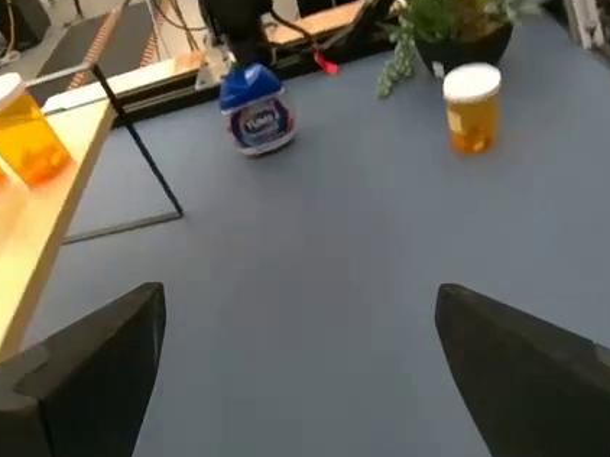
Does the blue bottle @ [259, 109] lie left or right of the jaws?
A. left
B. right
A. left
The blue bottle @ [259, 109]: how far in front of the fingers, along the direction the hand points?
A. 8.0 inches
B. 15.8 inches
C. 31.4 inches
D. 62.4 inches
B. 15.8 inches
